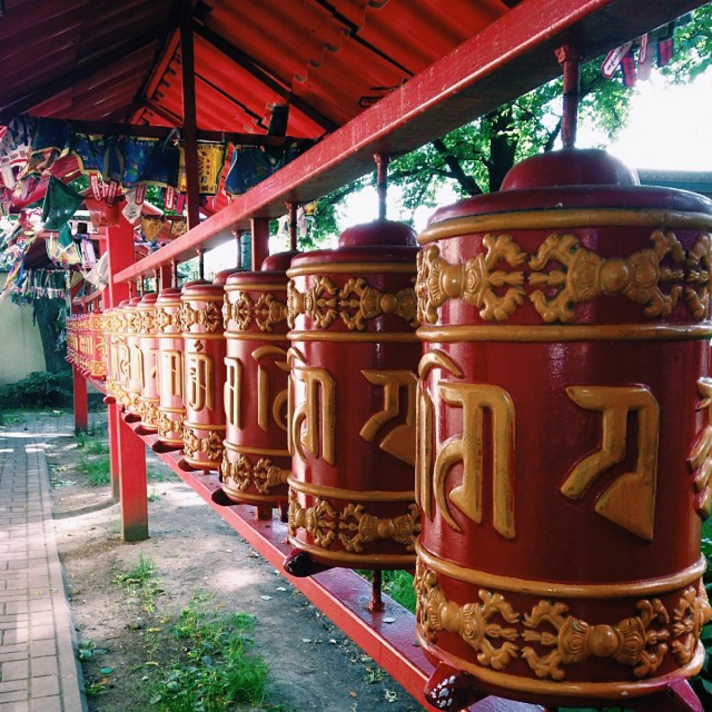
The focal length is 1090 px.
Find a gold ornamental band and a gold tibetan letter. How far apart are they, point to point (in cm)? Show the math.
Gold ornamental band: pixel (565, 588), depth ≈ 128.4 cm
Gold tibetan letter: pixel (612, 451), depth ≈ 126.3 cm
Gap across the image ≈ 17.0 cm
Depth gap = 128.4 - 126.3 = 2.1 cm
Total distance = √(gap across the image² + depth gap²) = √(17.0² + 2.1²) = 17.1 cm
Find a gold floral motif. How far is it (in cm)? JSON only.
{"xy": [604, 275], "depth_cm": 125.2}
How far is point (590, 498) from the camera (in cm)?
127.3
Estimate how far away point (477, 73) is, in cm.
145.5
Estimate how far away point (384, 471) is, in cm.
166.7
